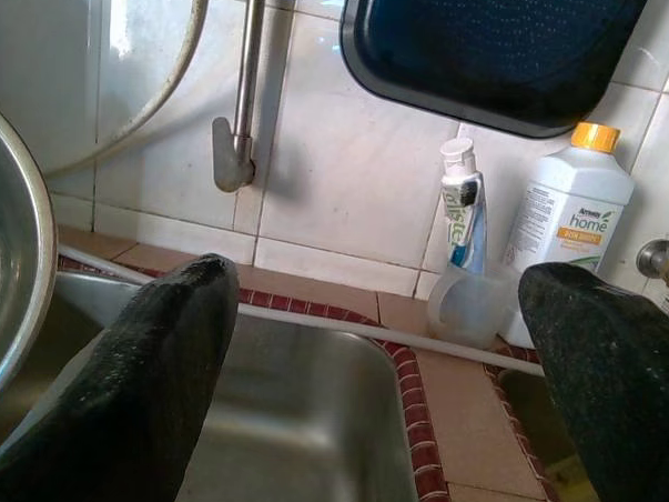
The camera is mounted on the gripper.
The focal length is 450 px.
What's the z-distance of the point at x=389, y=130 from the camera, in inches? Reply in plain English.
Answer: 18.7 inches, roughly.
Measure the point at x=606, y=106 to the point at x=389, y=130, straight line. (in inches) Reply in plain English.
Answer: It comes to 8.9 inches.
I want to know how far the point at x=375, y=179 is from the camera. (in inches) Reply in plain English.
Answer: Roughly 19.3 inches.
